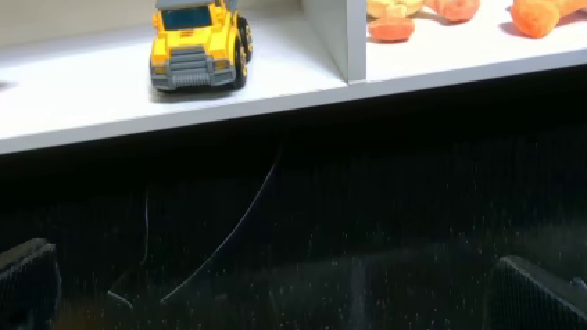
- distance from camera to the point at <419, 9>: 36.6 cm
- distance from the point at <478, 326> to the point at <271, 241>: 13.5 cm
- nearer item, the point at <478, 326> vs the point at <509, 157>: the point at <478, 326>
